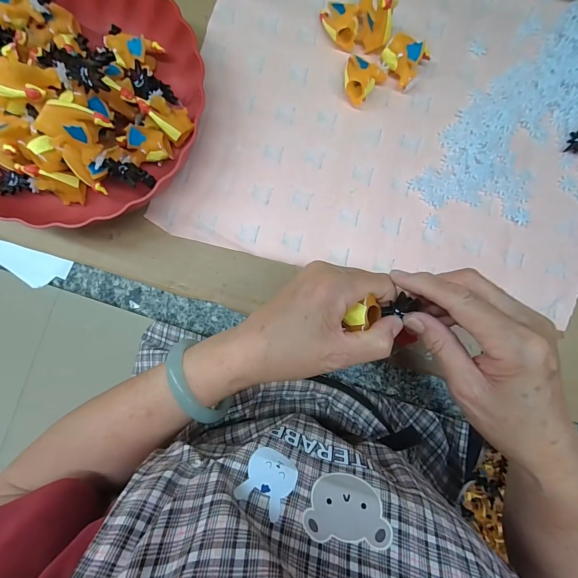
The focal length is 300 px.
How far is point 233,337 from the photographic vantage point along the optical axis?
20.9 centimetres

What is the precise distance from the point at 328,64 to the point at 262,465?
0.374 m

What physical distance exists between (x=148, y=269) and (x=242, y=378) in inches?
6.70

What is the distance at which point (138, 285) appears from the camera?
310 millimetres

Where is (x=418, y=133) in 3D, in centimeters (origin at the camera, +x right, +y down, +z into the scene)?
(13.5, -16.2, 31.4)

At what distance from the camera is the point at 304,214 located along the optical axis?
0.306 metres

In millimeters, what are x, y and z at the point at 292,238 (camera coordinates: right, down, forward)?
(4, -51, 305)

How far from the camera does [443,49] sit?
0.321m

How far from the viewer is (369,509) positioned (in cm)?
18.4

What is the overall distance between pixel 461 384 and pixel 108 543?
0.210 meters

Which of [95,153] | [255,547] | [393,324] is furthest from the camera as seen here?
[95,153]

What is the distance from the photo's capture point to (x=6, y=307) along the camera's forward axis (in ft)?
5.022

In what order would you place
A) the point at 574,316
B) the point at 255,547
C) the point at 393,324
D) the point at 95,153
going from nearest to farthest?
the point at 255,547 → the point at 393,324 → the point at 95,153 → the point at 574,316

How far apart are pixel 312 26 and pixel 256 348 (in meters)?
0.342

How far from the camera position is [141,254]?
307 mm

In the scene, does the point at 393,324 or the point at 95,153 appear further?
the point at 95,153

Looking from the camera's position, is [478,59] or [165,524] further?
[478,59]

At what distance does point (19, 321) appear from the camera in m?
1.539

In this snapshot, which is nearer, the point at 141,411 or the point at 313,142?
the point at 141,411

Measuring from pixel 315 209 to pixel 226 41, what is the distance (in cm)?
20.2

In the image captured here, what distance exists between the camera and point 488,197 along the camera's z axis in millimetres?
309

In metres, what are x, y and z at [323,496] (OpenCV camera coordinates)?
(0.022, 0.130, 0.187)

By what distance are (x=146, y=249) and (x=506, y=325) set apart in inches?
11.97
